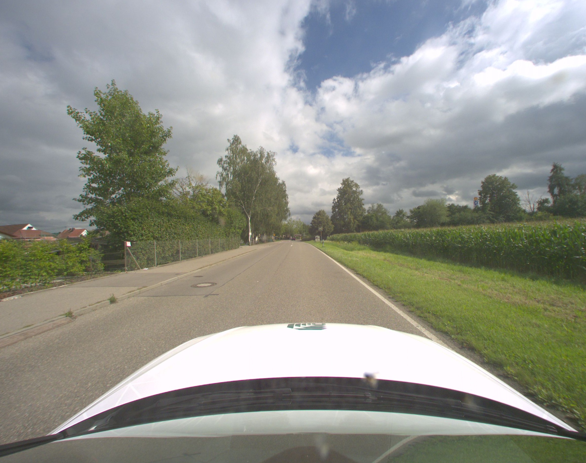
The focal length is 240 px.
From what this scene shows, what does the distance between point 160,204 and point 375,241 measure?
858 inches

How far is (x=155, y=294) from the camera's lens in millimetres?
6433

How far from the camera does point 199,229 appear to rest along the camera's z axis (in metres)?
17.4

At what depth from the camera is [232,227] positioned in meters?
24.8

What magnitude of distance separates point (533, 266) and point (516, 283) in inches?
150

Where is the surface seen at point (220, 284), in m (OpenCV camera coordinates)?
(-2.26, 1.65, 7.44)

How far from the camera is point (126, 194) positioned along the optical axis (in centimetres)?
1314

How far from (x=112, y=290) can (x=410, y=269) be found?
10.5 m

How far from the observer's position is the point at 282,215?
59392mm

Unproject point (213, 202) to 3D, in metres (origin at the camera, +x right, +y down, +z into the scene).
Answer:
(-6.44, -2.34, 19.51)

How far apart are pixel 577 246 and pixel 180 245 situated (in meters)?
17.7

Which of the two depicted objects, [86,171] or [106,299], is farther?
[86,171]

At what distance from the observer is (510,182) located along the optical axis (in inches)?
2916

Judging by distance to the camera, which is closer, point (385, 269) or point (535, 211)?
point (385, 269)

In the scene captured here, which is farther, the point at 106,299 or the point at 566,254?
the point at 566,254

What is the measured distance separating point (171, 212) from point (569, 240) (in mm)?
17071

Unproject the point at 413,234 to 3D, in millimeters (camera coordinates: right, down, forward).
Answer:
(9589, 266, 18170)

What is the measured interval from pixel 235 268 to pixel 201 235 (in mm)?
7745

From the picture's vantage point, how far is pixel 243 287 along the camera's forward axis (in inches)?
275

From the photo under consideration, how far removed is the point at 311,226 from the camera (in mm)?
77387

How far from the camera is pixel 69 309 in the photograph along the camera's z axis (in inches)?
195

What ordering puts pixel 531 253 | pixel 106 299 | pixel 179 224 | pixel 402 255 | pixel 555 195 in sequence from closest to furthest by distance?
pixel 106 299 < pixel 531 253 < pixel 179 224 < pixel 402 255 < pixel 555 195

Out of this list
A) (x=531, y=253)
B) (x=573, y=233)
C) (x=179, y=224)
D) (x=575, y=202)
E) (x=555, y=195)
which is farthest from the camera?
(x=555, y=195)
